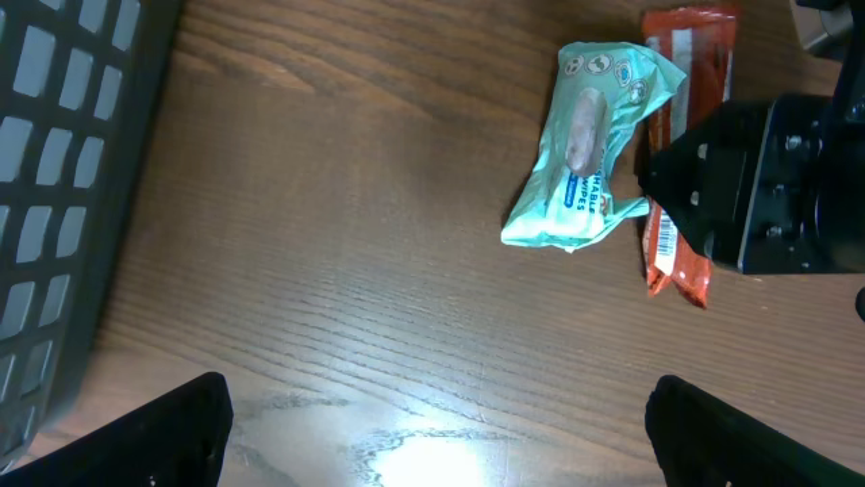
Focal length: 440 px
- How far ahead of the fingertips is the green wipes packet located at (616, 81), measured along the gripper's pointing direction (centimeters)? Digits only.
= 16.6
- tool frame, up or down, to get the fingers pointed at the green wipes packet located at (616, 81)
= up
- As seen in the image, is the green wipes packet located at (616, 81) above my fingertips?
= yes
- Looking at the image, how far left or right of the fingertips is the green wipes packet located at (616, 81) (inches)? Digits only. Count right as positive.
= +3.7
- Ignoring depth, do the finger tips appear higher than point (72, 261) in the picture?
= no
